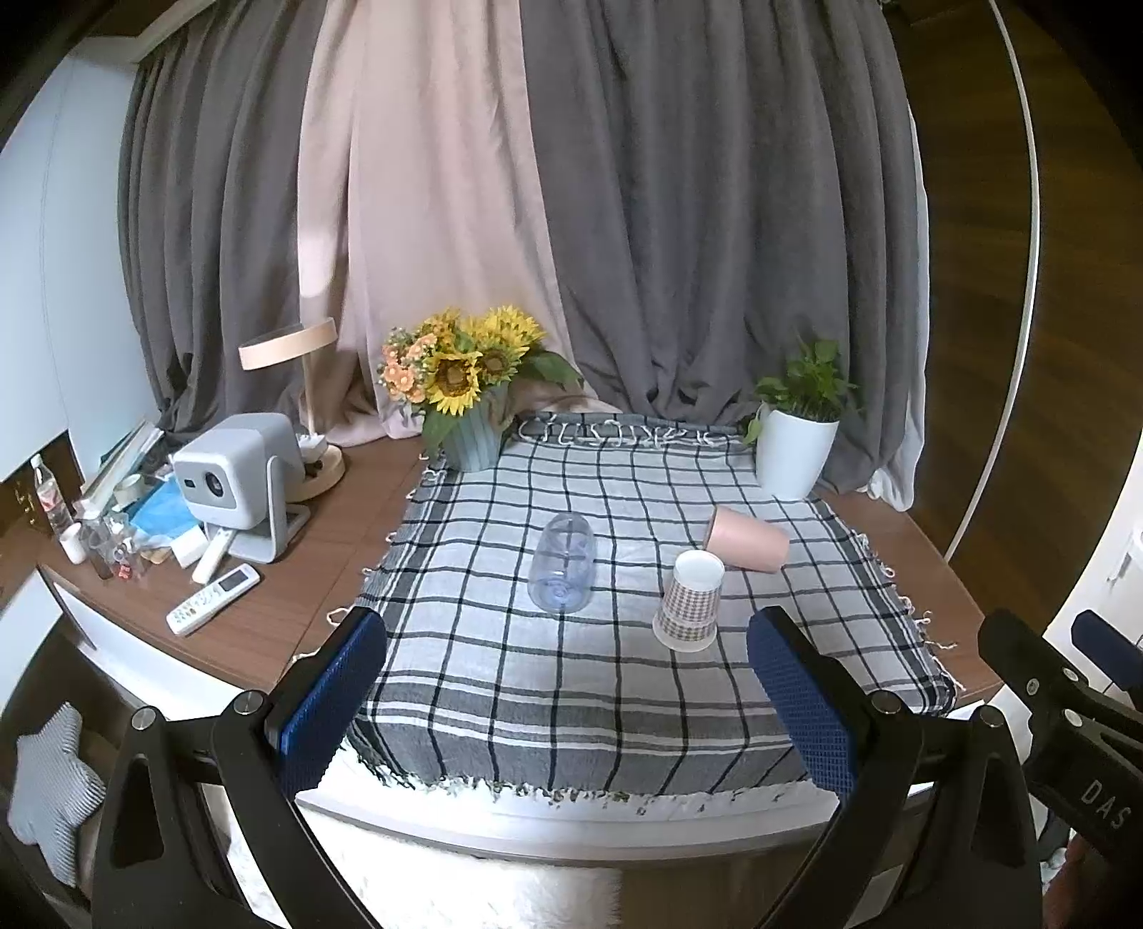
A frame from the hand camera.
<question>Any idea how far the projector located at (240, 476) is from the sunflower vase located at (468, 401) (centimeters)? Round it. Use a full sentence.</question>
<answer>distance from the projector to the sunflower vase is roughly 33 cm</answer>
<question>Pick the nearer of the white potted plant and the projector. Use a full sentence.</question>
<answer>Between the projector and the white potted plant, the nearer to the camera turns out to be the projector.</answer>
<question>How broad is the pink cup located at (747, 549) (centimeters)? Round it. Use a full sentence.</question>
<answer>The true width of the pink cup located at (747, 549) is 7 cm.</answer>
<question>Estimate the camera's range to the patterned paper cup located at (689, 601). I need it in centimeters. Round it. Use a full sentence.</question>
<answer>From the look of it, the patterned paper cup located at (689, 601) is 41 cm from the camera.</answer>
